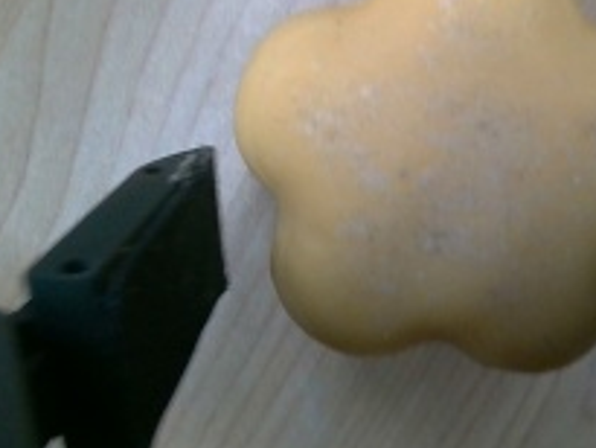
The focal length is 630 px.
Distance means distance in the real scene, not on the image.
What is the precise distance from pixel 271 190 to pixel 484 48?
3.2 cm

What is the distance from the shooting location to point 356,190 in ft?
0.259

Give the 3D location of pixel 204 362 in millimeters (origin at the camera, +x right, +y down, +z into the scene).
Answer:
(-18, 27, 130)

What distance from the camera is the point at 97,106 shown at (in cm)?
12.1

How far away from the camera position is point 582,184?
7.3cm

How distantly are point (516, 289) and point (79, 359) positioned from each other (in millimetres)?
51

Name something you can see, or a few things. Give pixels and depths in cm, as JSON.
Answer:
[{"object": "orange flower-shaped soap", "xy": [466, 149], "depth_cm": 7.4}]

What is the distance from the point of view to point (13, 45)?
0.121m

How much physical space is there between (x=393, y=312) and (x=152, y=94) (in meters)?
0.063

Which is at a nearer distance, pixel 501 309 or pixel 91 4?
pixel 501 309

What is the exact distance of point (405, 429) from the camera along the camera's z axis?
0.125 metres

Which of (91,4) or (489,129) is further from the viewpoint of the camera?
(91,4)

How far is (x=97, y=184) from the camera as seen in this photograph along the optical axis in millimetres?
125

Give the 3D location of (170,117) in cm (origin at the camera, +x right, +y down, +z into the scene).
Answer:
(-2.3, -1.9, 11.9)

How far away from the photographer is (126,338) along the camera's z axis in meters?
0.069

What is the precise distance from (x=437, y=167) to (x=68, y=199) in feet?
0.260

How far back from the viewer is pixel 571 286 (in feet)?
0.254
